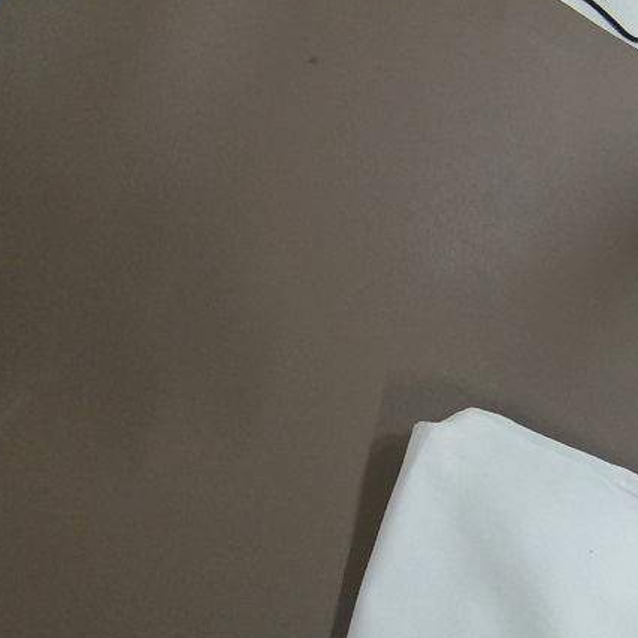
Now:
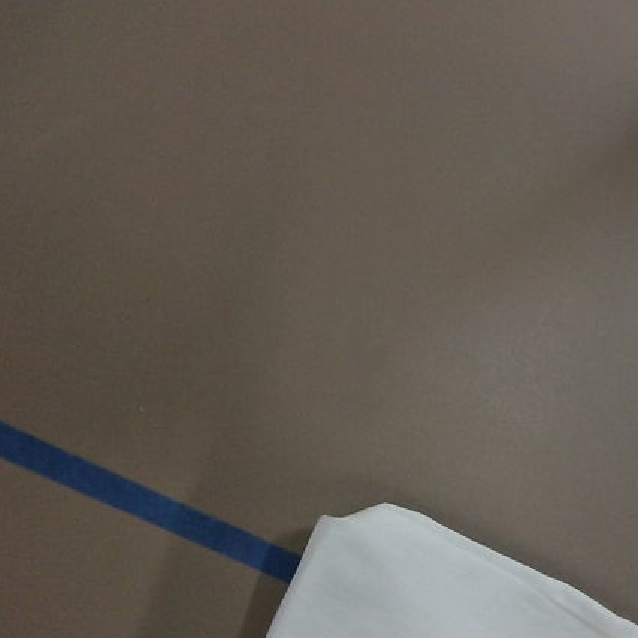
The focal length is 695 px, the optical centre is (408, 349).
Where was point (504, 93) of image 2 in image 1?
[505, 224]
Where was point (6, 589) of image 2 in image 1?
out of view
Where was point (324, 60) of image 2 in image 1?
[317, 230]
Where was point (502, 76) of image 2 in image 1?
[502, 204]
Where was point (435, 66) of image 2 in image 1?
[432, 209]
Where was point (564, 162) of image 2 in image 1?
[572, 290]
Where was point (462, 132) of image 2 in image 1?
[467, 281]
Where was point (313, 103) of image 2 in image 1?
[310, 286]
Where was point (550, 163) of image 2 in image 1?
[559, 295]
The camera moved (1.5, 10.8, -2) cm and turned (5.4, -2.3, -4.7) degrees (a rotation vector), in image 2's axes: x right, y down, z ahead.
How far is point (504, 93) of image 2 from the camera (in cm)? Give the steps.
In image 1: (505, 224)
Lens distortion: small
Corrected for the turn = (505, 224) rotated by (-5.4, 2.3, 4.7) degrees = (540, 299)
Parallax in y = 299 - 93 = 206 px
Pixels from centre = 299 - 349 = -50 px
Depth = (focal length * move down - pixels from centre * move ahead) / parallax = (695 * 10.8 - (-50) * (-2)) / 206 = (7506 - 100) / 206 = 7406 / 206 = 36.0 cm
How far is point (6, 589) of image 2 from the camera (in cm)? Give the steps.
In image 1: out of view, so can't triangulate
Depth ≈ 21.3 cm
